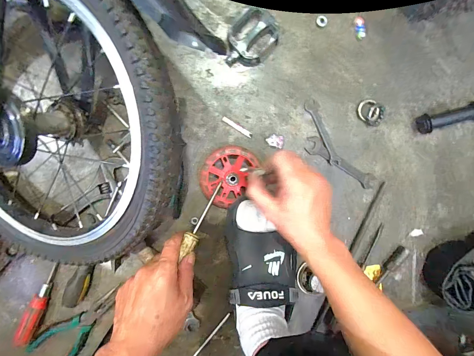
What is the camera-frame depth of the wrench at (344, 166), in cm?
45.3
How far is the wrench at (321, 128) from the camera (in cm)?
44.1
